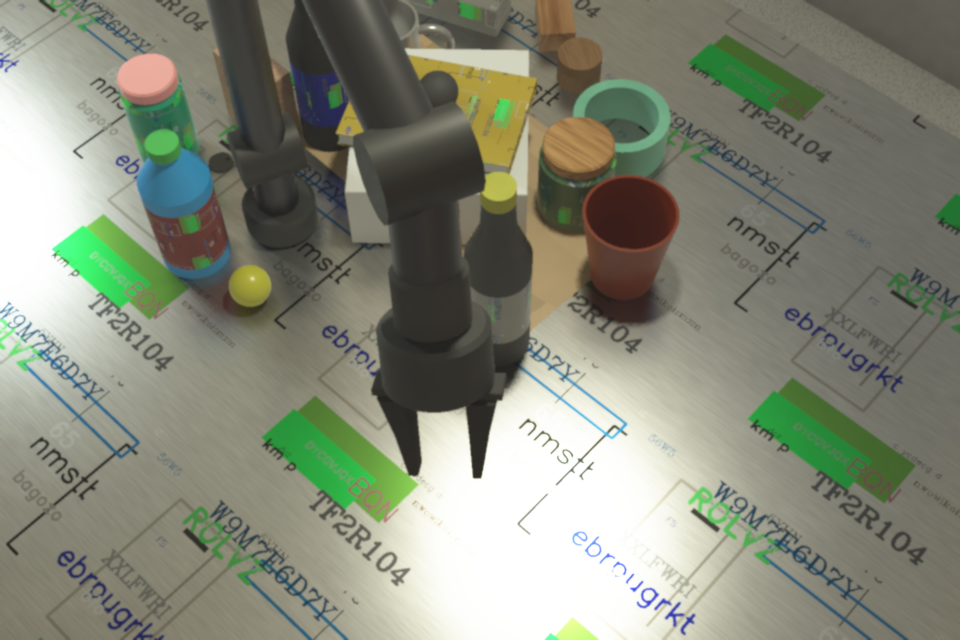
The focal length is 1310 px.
the jar at (156, 101) distance from lens: 1.3 metres
the block at (554, 23) distance from lens: 1.4 metres
the ball at (249, 285) distance from lens: 1.2 metres
the spot at pixel (175, 49) distance from lens: 1.5 metres
the spot at pixel (480, 63) distance from lens: 1.3 metres
the spot at pixel (596, 161) distance from lens: 1.2 metres
the spot at pixel (626, 489) distance from lens: 1.2 metres
camera range to the spot at pixel (154, 197): 1.2 metres
